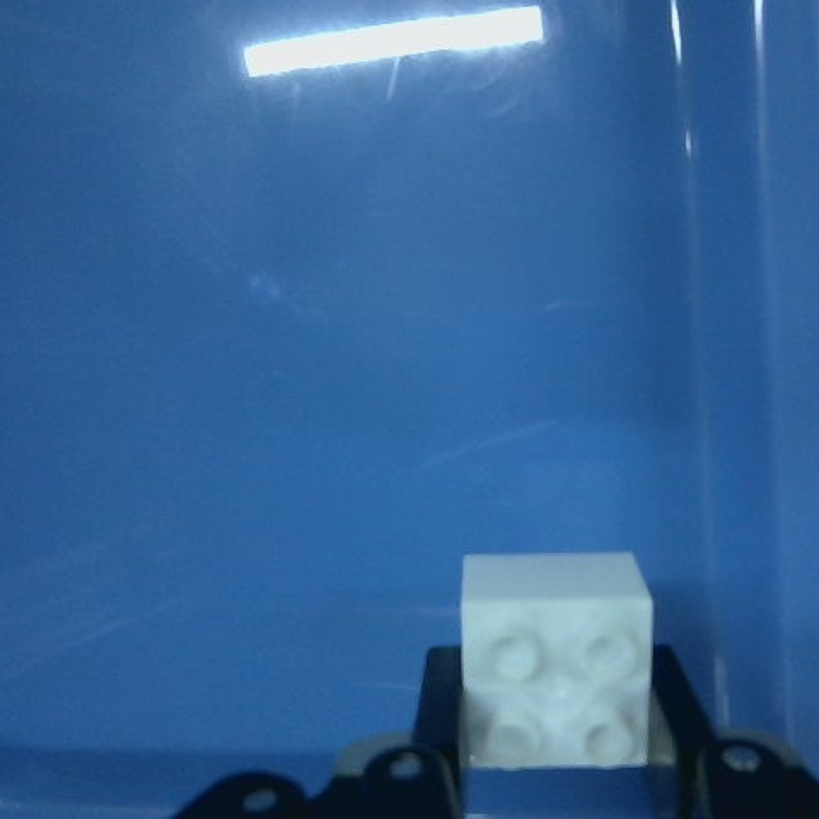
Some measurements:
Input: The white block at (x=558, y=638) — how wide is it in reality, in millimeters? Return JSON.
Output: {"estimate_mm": 31}
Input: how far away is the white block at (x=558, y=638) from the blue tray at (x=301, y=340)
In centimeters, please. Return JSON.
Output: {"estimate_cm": 10.9}
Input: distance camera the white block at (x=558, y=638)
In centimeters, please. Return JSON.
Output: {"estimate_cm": 13.1}
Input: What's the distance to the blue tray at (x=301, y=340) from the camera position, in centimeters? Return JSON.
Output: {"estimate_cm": 20.3}
